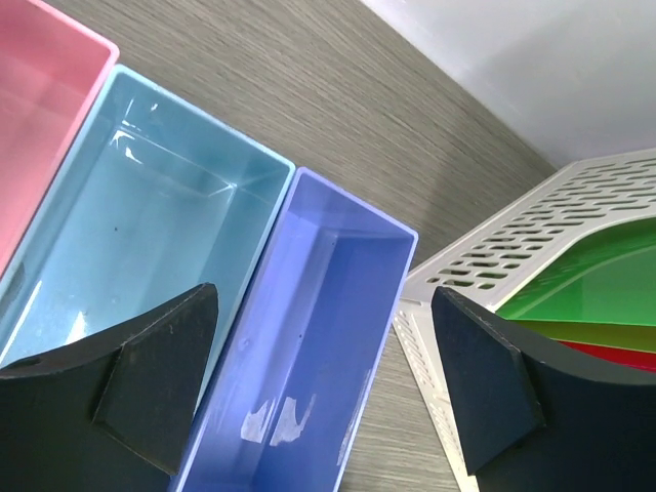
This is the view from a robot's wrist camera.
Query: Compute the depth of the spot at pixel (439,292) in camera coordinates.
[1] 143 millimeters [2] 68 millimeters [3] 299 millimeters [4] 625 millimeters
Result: 1
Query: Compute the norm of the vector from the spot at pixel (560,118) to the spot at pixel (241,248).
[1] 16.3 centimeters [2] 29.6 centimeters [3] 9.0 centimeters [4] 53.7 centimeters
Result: 2
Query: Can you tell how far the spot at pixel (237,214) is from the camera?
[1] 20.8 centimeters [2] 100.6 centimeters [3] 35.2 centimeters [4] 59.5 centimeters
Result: 1
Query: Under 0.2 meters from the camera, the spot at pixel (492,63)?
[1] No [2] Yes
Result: 1
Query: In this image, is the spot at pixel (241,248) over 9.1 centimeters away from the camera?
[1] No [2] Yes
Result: 2
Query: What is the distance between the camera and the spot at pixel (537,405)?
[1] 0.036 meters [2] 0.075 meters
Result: 2
